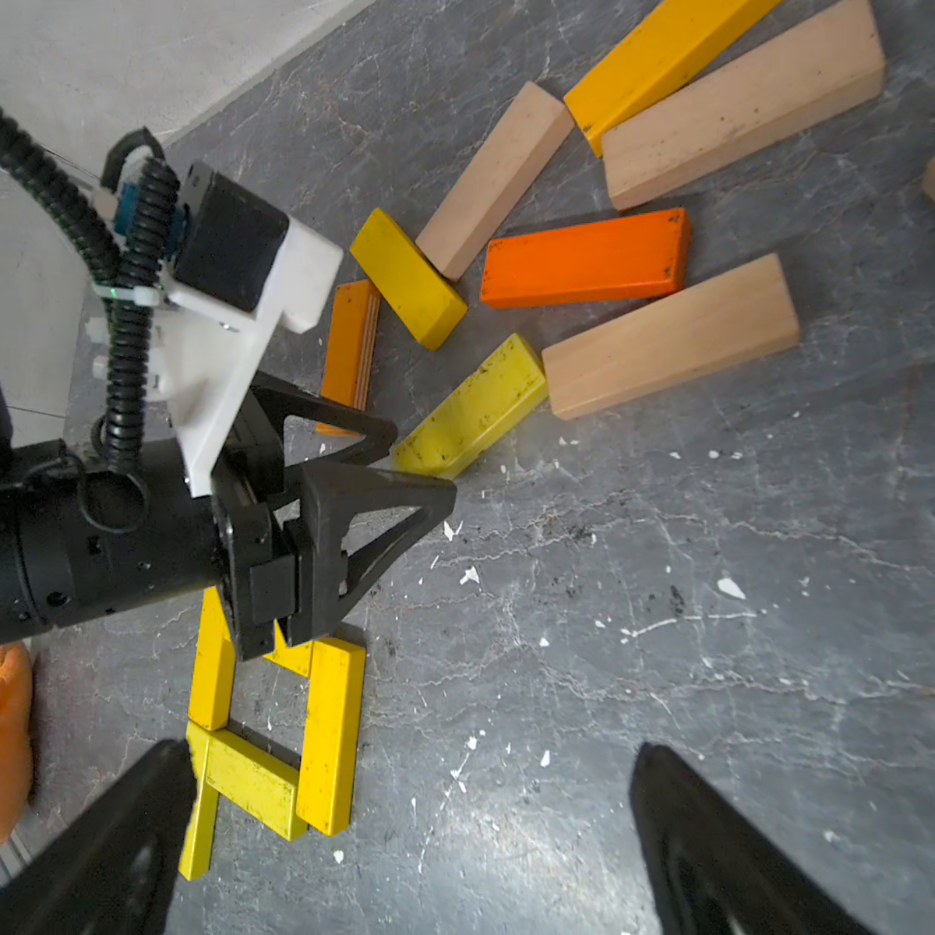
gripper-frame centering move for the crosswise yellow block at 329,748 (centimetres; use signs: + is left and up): +5.0, -16.6
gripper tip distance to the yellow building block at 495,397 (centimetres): 17.6
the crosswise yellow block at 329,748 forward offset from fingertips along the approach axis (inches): 5.0
